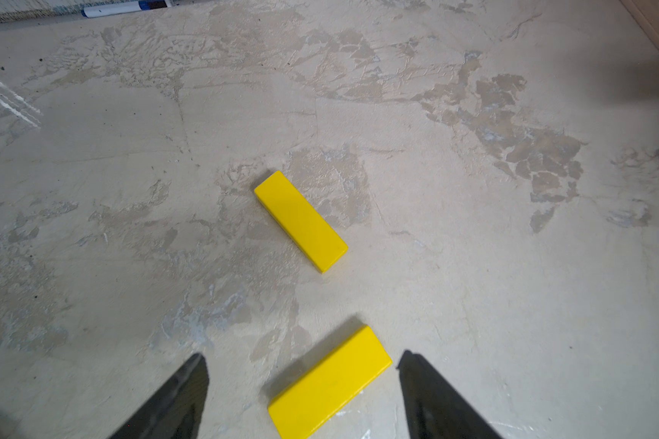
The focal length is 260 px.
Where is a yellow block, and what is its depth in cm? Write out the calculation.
Position in the image: (330, 384)
Endpoints: (277, 429), (378, 341)
Size in the image = √((378 - 277)² + (429 - 341)²) = 134 px
Actual size ≈ 9.0 cm
Depth = focal length · actual size / size in the image = 260 · 9.0 / 134 = 17.5 cm
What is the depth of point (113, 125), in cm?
26.3
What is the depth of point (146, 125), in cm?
26.4
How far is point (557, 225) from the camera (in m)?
0.235
